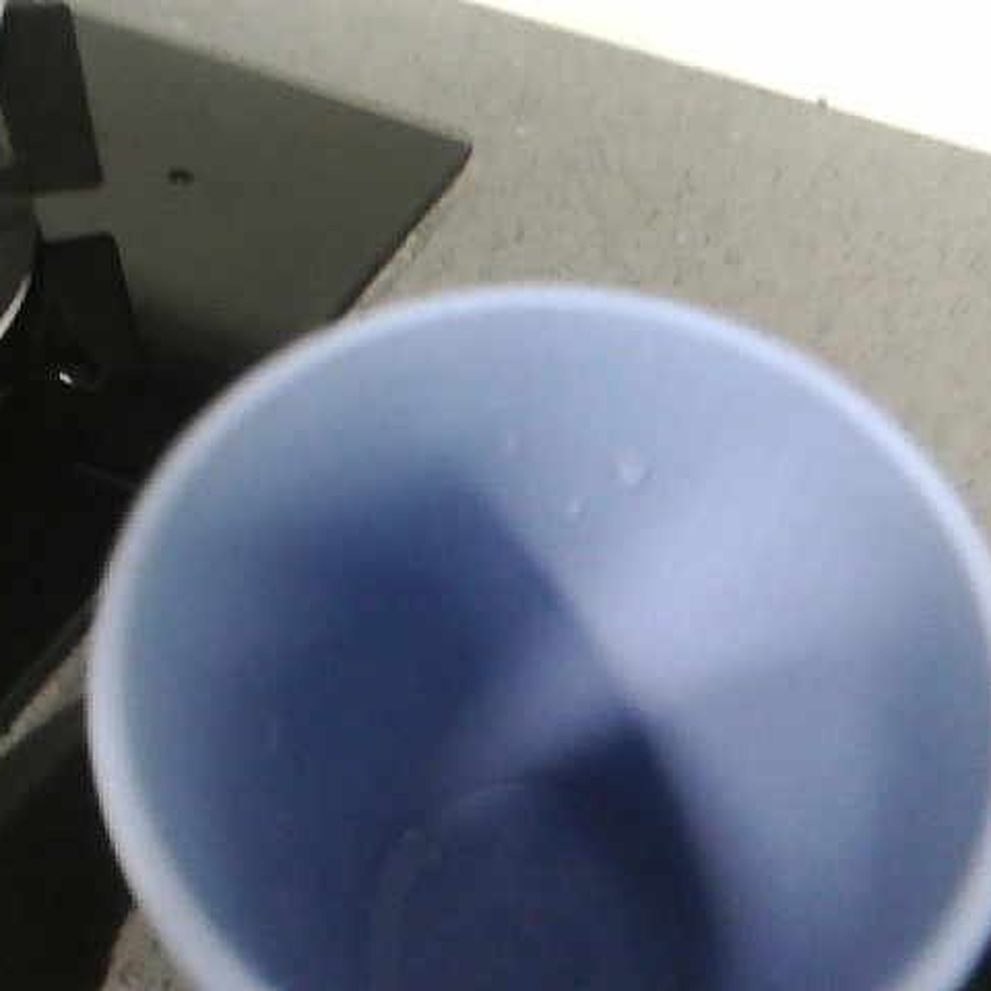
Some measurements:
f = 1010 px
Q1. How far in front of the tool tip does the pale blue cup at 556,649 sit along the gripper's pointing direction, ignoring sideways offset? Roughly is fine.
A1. Around 2 cm forward.

